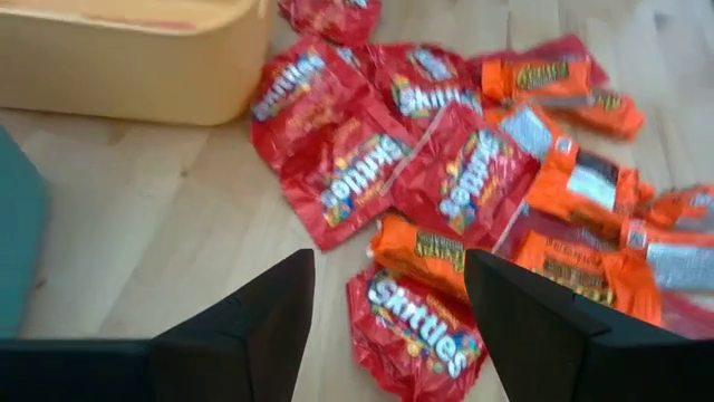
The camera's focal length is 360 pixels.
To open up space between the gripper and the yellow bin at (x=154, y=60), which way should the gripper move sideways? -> right
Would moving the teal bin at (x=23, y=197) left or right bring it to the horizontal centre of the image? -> right
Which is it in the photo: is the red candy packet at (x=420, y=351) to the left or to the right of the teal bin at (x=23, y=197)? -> right
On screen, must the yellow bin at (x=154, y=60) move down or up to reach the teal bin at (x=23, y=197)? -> down
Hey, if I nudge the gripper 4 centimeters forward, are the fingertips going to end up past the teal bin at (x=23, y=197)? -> no
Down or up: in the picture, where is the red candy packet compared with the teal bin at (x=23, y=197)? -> down
